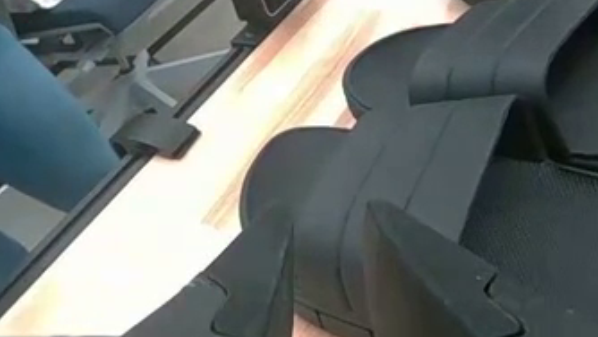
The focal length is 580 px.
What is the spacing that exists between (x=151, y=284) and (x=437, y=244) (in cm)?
22.1

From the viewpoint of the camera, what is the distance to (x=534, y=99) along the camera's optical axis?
22.4 centimetres

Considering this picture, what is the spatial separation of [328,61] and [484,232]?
187 millimetres

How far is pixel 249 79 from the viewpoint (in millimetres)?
383

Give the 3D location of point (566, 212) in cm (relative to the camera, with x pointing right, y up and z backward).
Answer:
(9.8, -1.6, -22.0)

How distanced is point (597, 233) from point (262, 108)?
20.5 cm

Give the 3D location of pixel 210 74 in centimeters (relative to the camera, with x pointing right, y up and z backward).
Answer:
(-6.3, 6.7, -40.4)

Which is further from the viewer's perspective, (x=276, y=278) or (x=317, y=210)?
(x=317, y=210)

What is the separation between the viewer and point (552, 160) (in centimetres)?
23.9

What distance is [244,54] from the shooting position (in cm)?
40.8

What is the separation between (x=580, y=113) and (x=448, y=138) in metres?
0.08

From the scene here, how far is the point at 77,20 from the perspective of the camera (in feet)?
4.72

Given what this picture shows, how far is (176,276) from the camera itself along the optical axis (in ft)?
0.93

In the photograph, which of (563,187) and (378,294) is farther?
(563,187)

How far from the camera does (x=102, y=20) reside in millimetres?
1437

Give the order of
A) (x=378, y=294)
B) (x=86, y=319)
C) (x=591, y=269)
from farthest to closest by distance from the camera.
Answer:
1. (x=86, y=319)
2. (x=591, y=269)
3. (x=378, y=294)

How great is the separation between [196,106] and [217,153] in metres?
0.05

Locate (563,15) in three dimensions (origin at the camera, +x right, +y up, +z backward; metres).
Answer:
(0.111, 0.065, -0.244)

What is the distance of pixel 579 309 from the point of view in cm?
19.1

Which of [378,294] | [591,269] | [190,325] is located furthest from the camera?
[591,269]

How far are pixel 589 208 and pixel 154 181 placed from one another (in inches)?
8.76

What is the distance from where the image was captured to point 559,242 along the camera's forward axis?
0.692 ft

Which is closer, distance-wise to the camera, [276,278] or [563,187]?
[276,278]
